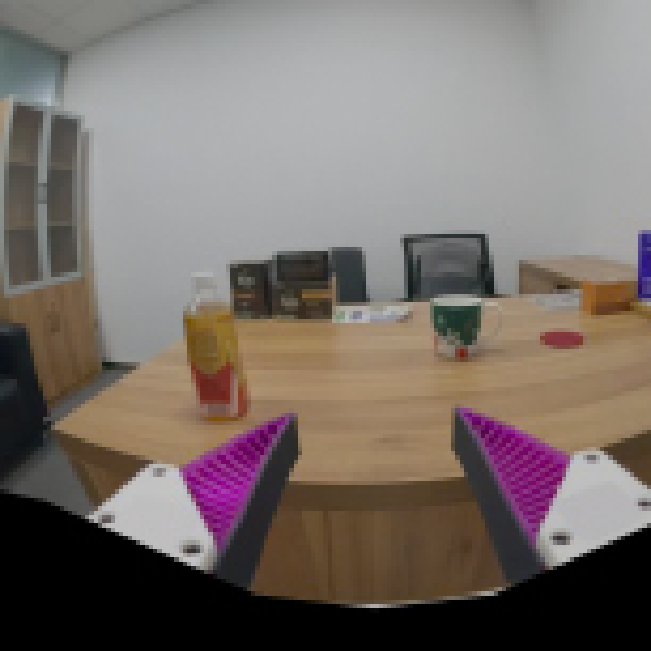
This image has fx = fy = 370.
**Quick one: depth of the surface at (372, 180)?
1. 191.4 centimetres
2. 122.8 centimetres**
1.

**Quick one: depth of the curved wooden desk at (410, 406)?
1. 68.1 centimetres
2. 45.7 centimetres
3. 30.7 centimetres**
2.

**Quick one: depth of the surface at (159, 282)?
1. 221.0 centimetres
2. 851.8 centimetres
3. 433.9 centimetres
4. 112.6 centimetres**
1.

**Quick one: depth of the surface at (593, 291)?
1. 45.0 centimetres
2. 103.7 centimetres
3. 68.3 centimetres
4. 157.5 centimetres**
3.

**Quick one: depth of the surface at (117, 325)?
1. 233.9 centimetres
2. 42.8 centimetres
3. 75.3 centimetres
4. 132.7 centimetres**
1.

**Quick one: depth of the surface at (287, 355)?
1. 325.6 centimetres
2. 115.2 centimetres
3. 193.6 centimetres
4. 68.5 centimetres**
4.

